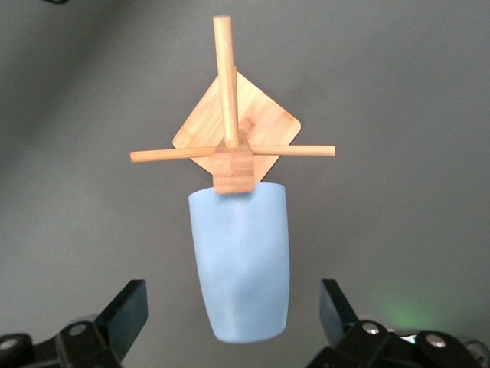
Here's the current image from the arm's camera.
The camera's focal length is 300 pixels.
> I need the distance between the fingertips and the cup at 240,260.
~0.040m
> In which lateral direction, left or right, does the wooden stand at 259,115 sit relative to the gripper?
Right
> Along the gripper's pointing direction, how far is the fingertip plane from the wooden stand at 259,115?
~0.355m
